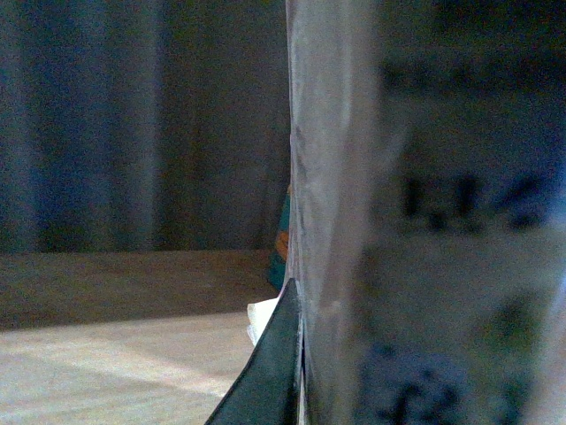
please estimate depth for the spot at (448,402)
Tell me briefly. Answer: Roughly 2.4 inches from the viewpoint.
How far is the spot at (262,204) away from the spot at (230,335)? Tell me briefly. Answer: ~11.3 inches
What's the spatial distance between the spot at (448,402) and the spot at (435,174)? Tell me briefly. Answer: 1.6 inches
